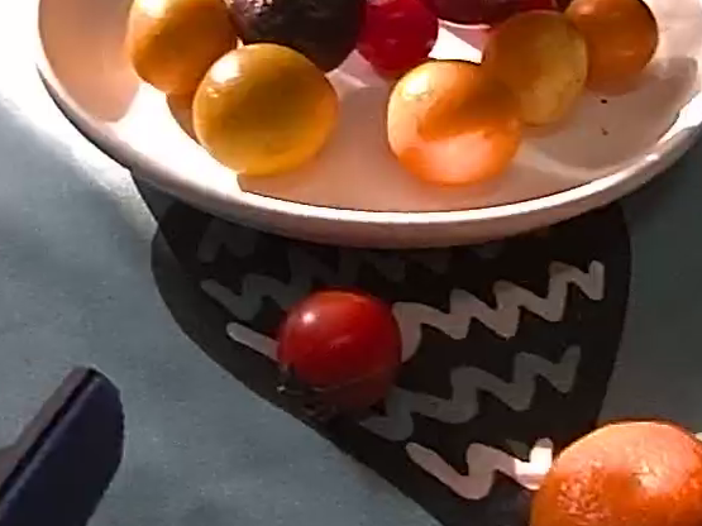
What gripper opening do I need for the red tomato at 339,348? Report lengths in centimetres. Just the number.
3.0
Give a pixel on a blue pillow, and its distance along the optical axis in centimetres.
Not in frame
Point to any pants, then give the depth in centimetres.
Pants not found
